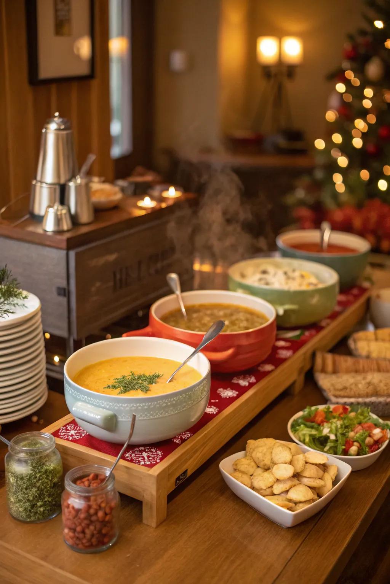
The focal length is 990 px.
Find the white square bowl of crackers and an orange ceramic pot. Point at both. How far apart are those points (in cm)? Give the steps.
White square bowl of crackers: at (283, 479), depth ≈ 167.4 cm
Orange ceramic pot: at (225, 341), depth ≈ 188.4 cm
Difference across the image ≈ 24.0 cm
Depth difference = 188.4 − 167.4 = 21.0 cm
Total distance = √(difference across the image² + depth difference²) = √(24.0² + 21.0²) = 31.9 cm
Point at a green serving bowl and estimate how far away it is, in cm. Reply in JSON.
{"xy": [290, 298], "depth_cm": 214.9}
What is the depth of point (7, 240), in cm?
209.6
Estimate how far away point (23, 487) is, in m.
1.62
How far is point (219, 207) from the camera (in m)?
2.58
